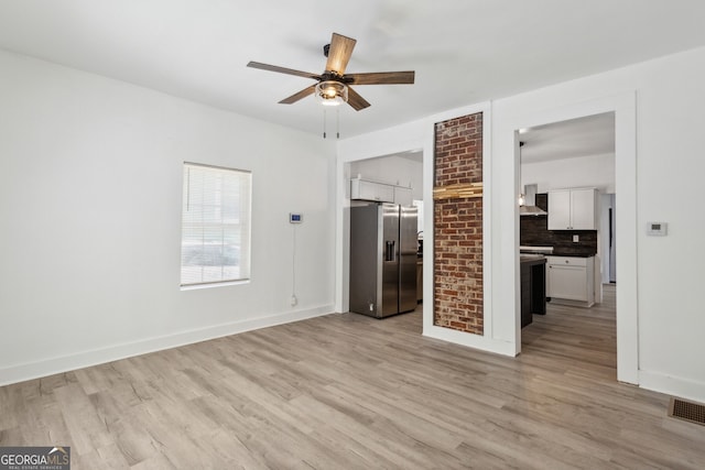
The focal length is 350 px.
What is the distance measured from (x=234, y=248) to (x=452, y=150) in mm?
3031

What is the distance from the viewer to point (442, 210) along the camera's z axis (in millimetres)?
4289

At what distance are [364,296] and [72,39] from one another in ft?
14.5

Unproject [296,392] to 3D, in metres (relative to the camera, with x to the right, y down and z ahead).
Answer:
(-0.45, 1.29, 2.84)

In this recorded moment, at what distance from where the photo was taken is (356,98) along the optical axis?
2.96 m

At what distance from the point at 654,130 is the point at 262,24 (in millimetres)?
3313

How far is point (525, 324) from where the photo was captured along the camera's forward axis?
16.0 feet

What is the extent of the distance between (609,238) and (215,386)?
976cm

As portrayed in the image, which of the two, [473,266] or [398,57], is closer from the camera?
[398,57]

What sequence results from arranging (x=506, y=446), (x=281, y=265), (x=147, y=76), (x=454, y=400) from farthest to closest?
(x=281, y=265)
(x=147, y=76)
(x=454, y=400)
(x=506, y=446)

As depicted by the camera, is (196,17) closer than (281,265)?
Yes

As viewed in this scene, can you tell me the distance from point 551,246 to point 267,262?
5808mm

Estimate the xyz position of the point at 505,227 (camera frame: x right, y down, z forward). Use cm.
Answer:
(165, -8, 376)

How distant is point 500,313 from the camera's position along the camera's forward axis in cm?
378

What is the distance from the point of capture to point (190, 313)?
4.07 meters

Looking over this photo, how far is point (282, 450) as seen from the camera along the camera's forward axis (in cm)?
208

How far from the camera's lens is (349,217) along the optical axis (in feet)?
18.8

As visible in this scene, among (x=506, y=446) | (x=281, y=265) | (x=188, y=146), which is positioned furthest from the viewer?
(x=281, y=265)

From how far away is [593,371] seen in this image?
329cm

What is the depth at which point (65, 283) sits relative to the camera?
3.23 meters

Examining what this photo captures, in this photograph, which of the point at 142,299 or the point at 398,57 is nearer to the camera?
the point at 398,57

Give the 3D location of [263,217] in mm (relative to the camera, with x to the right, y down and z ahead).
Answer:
(-1209, -240, 4734)

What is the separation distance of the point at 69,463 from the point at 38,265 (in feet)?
6.44
